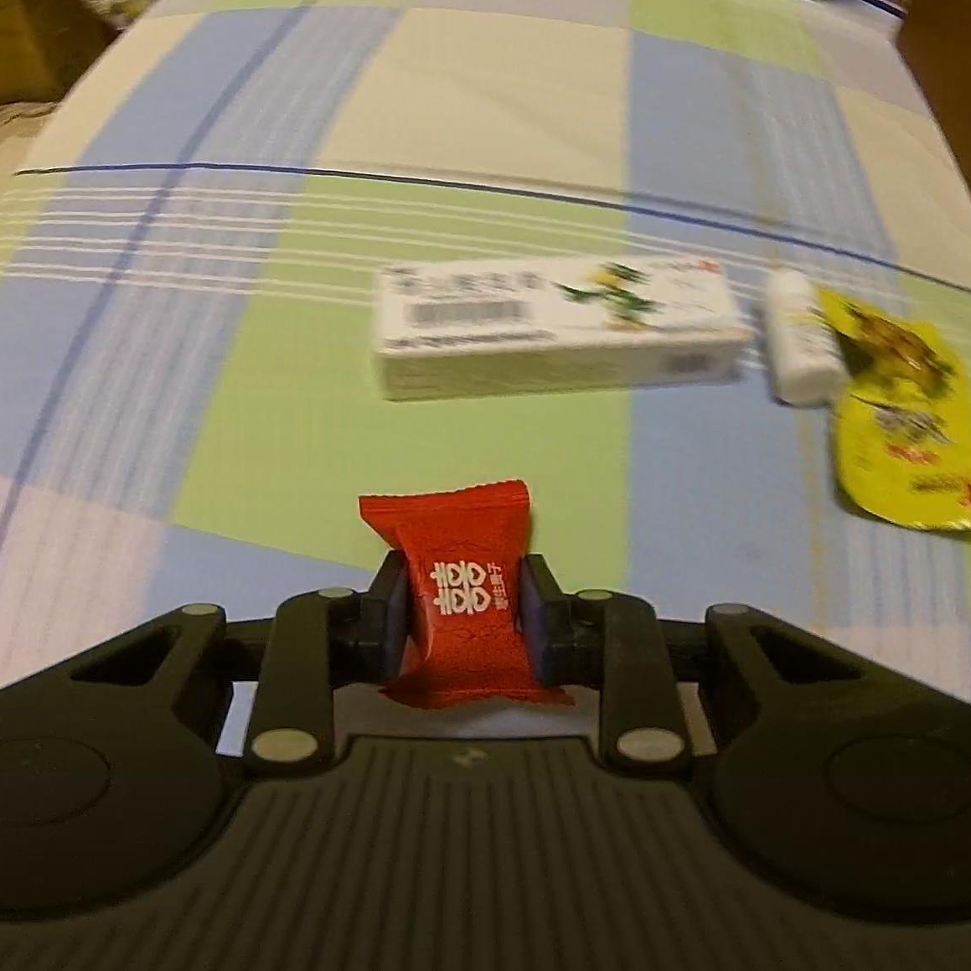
So which is further, the white medicine box or the red candy packet?
the white medicine box
How wide must the gripper open to fit around the white medicine box?
approximately 4.7 centimeters
please estimate depth for the yellow snack pouch
approximately 19.6 centimeters
What is the Euclidean distance between the checked tablecloth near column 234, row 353 and the yellow snack pouch near column 904, row 429?
approximately 25.7 centimeters
What's the 3D distance the small white bottle near column 799, row 341 to the red candy packet near column 459, row 555?
approximately 14.7 centimeters
